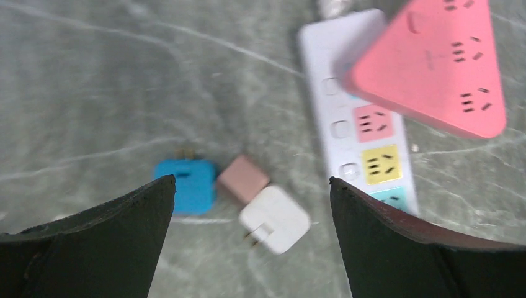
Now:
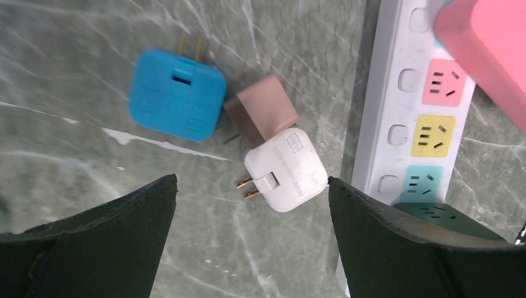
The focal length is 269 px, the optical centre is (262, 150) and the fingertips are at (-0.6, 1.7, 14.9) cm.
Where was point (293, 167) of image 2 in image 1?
[278, 216]
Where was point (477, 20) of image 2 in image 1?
[361, 80]
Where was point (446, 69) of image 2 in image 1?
[369, 112]
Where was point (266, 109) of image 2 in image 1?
[242, 179]
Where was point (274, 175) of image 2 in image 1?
[266, 224]
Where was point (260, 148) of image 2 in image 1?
[248, 207]
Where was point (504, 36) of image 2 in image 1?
[388, 84]
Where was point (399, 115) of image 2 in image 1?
[344, 156]
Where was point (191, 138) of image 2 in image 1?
[201, 211]
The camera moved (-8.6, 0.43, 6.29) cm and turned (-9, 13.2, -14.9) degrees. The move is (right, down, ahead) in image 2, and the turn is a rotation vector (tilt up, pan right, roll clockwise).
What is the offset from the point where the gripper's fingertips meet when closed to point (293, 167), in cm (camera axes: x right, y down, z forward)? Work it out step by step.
Match in image 1: (278, 216)
Lens distortion: small
With the camera's turn undone = (278, 216) rotated by (9, -13.2, 14.9) degrees = (204, 167)
Shift in x = 204 − 293 = -89 px
Pixels from centre = 204 − 262 = -58 px
Depth = (focal length × move right − pixels from centre × move ahead) ÷ shift = (269 × (-8.6) − (-58) × 6.29) ÷ (-89) = (-2313.4 − (-364.82)) ÷ (-89) = -1948.58 ÷ (-89) = 21.9 cm
Right of the camera = (x − centre x) × depth ÷ focal length = (293 − 262) × 21.9 ÷ 269 = 2.5 cm
Down from the camera = (y − centre y) × depth ÷ focal length = (167 − 150) × 21.9 ÷ 269 = 1.4 cm
Offset = (right, down, depth) − fingertips = (2.5, 1.4, 21.9) − (-0.6, 1.7, 14.9) = (3.1, -0.3, 7.0) cm
Would closing now pinch that exact spot? no
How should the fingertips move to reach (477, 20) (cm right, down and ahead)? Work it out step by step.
Match in image 1: (361, 80)
Lens distortion: small
With the camera's turn undone = (361, 80) rotated by (9, -13.2, 14.9) degrees = (318, 59)
Shift in x = 318 − 477 = -159 px
Pixels from centre = 318 − 262 = 56 px
Depth = (focal length × move right − pixels from centre × move ahead) ÷ shift = (269 × (-8.6) − 56 × 6.29) ÷ (-159) = (-2313.4 − 352.24) ÷ (-159) = -2665.64 ÷ (-159) = 16.8 cm
Right of the camera ≈ 13.7 cm
Down from the camera ≈ -8.2 cm
Offset = (right, down, depth) − fingertips = (13.7, -8.2, 16.8) − (-0.6, 1.7, 14.9) = (14.3, -9.9, 1.9) cm
Would closing now pinch that exact spot? no
